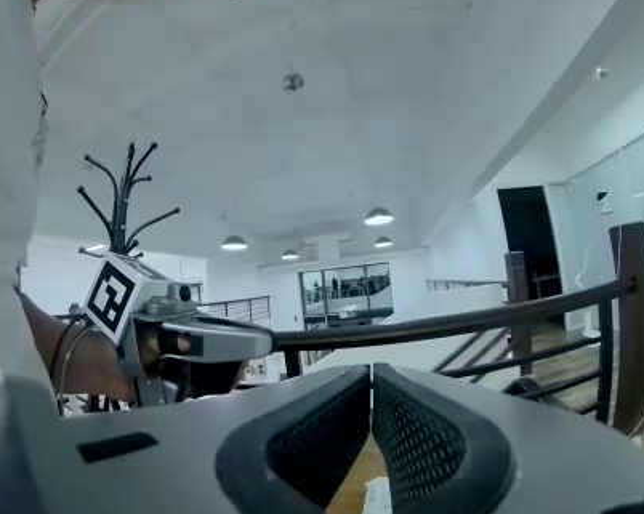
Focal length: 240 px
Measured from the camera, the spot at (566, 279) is 101.6 in away.
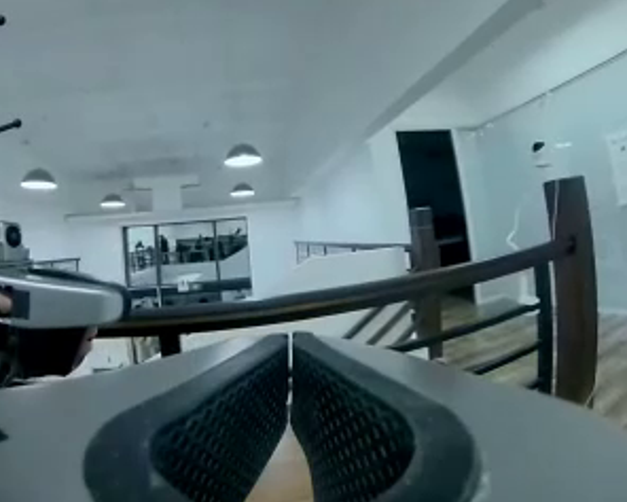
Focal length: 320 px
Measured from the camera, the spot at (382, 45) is 93.5 in away.
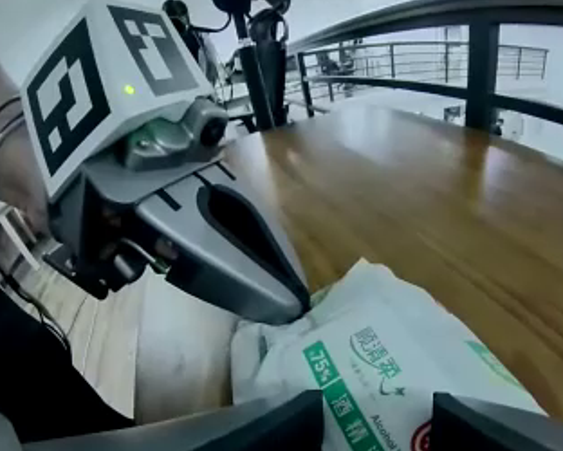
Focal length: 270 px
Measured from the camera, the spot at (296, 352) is 4.9 in away.
